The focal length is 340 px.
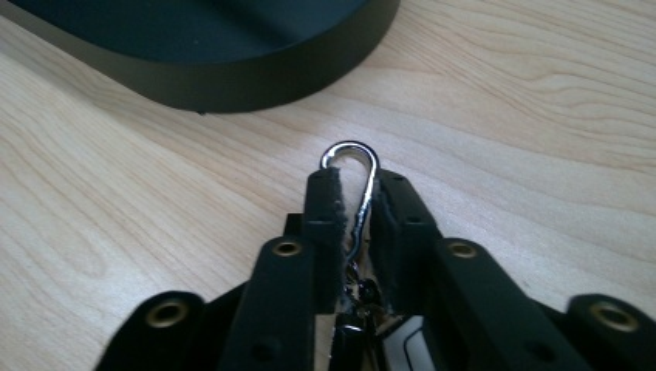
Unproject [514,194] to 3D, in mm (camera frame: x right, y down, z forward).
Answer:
(67, 3, 120)

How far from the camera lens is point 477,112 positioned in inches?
5.19

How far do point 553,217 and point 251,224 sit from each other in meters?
0.106

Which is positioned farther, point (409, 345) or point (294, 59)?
point (294, 59)

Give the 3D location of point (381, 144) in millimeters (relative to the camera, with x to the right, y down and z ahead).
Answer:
(21, -15, 128)

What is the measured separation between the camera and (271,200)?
122 millimetres

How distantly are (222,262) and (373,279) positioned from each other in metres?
0.053

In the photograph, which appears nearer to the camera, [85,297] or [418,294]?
[418,294]

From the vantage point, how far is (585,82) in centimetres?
13.5

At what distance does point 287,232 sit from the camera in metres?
0.090

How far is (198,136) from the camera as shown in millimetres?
132

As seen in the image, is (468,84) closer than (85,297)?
No

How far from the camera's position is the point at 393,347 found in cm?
8.5

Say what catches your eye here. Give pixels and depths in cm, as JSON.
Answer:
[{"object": "silver metal clip", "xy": [359, 155], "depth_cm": 12.2}, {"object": "tray", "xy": [232, 73], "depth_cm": 11.0}]

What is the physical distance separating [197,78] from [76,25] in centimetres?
8.7

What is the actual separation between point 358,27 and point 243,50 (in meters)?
0.052

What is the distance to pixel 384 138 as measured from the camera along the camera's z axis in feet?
0.423

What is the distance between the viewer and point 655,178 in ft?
0.397
